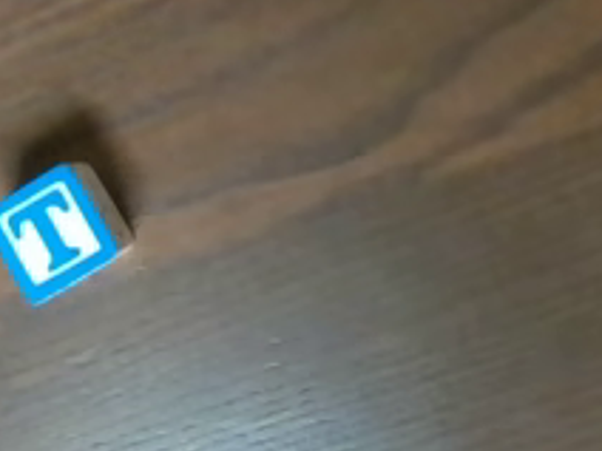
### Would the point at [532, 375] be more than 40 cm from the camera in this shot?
No

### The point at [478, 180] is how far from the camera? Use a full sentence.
The camera sees the point at [478, 180] at a depth of 28.5 cm.

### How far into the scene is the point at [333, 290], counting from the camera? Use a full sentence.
The estimated depth of the point at [333, 290] from the camera is 28.6 cm.

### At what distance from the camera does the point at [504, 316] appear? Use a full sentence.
The distance between the lens and the point at [504, 316] is 28.8 cm.

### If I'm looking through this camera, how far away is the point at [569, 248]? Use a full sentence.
Along the camera's viewing axis, the point at [569, 248] is 28.7 cm out.

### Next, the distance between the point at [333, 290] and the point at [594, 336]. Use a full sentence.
The point at [333, 290] and the point at [594, 336] sit about 7.9 cm from each other.

